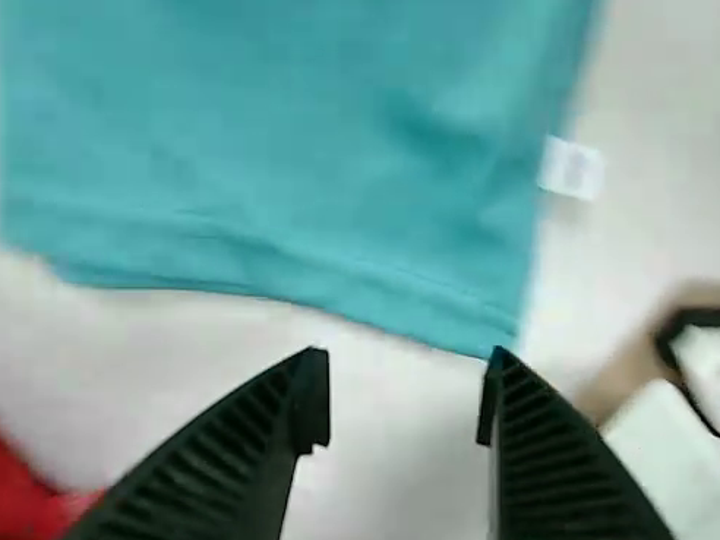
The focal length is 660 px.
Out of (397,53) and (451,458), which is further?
(451,458)

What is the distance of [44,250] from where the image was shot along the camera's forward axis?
19.7 cm

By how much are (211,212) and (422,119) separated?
2.60 inches

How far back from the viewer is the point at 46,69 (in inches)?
6.85

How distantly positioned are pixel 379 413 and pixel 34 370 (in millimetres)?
114

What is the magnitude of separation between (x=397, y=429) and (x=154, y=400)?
0.271 ft

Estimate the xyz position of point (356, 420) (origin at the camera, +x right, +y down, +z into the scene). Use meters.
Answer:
(-0.001, 0.052, 0.226)

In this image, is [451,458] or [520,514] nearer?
[520,514]

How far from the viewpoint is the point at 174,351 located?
21.3cm

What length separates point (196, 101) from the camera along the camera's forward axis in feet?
0.587

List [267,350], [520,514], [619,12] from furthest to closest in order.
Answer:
[267,350] → [619,12] → [520,514]

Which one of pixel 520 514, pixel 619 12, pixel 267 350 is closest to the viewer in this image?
pixel 520 514

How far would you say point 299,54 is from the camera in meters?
0.174

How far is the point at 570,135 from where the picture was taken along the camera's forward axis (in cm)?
18.5

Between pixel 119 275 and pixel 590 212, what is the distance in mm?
142

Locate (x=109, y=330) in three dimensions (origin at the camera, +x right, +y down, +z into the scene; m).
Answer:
(-0.079, 0.019, 0.209)

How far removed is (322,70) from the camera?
17.6cm

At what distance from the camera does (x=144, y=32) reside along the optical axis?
17.1 centimetres

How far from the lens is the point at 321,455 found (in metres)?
0.232

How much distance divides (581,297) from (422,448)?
76mm

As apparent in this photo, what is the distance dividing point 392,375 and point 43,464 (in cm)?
12.7

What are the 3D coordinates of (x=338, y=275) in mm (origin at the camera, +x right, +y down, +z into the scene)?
(-6, 2, 201)

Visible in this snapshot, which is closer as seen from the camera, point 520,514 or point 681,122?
point 520,514
